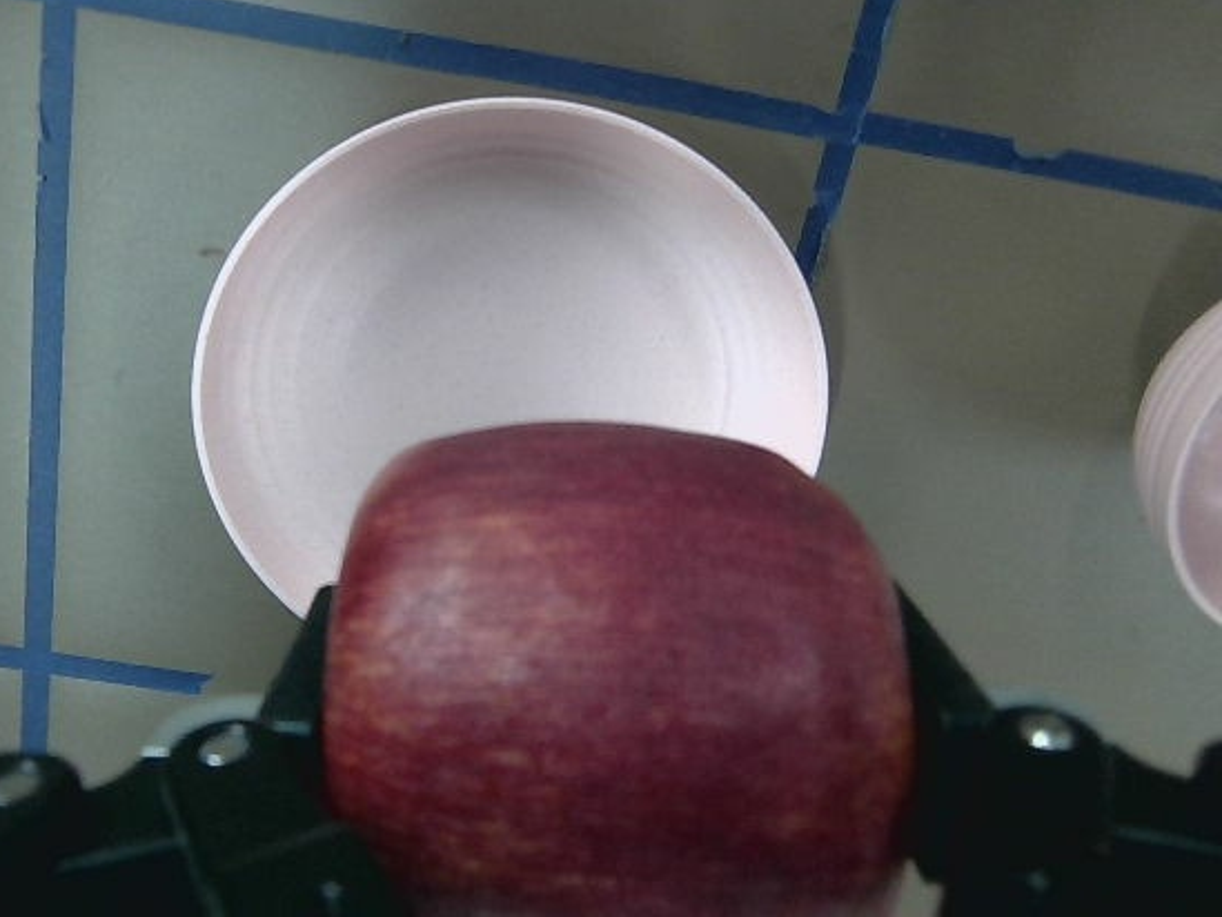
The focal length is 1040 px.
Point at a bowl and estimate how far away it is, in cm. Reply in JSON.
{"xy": [493, 261], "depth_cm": 33.1}
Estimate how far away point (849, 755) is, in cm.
11.2
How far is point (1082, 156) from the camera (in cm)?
32.9
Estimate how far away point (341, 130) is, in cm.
32.1
